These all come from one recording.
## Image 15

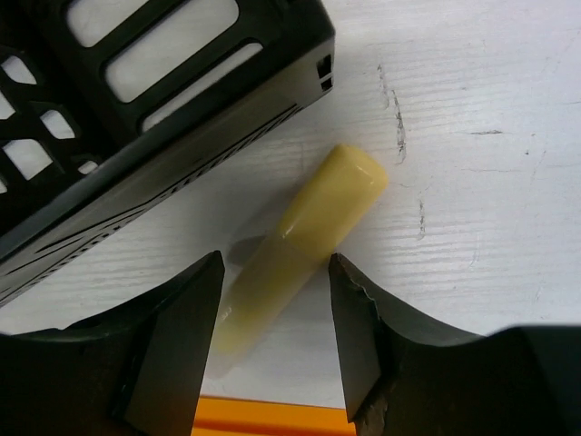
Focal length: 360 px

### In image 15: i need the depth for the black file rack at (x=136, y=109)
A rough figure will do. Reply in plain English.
0.14 m or so.

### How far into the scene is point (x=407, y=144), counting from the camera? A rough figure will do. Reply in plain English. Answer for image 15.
Somewhere near 0.13 m.

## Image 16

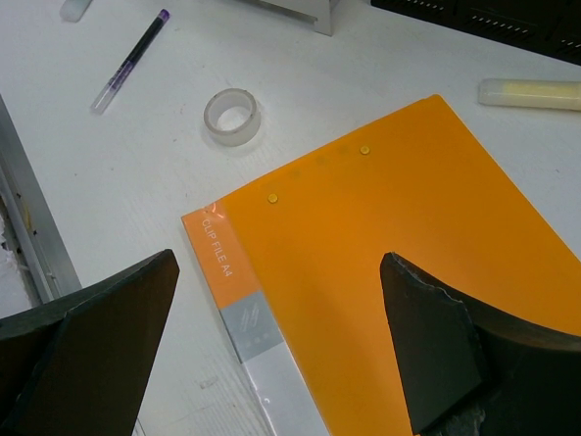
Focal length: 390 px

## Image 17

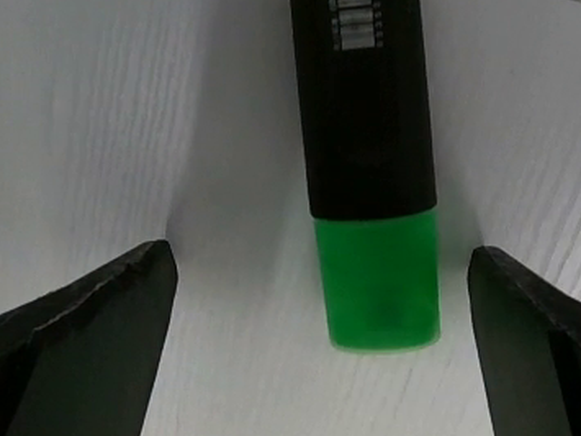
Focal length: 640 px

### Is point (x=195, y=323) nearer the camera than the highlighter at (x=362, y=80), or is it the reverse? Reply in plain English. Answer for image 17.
Should be the highlighter at (x=362, y=80).

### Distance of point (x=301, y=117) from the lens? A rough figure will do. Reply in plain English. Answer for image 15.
Roughly 0.14 m.

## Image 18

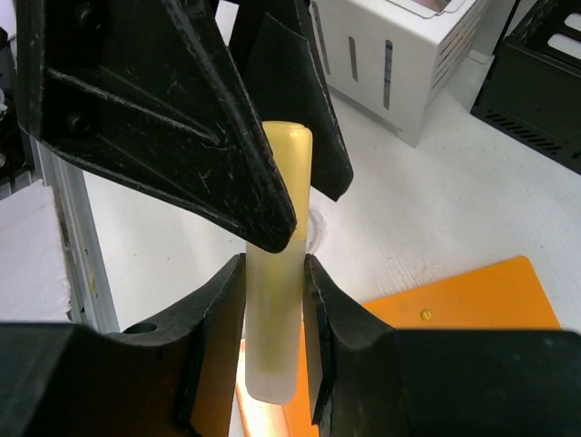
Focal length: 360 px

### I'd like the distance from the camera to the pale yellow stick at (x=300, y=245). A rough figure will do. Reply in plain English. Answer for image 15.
The camera is 0.13 m from the pale yellow stick at (x=300, y=245).

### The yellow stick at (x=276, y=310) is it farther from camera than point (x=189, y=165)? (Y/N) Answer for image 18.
Y.

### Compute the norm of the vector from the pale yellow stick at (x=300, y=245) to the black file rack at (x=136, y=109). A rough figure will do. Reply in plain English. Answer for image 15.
roughly 0.08 m

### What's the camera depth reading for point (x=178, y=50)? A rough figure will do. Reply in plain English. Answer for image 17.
That's 0.14 m.

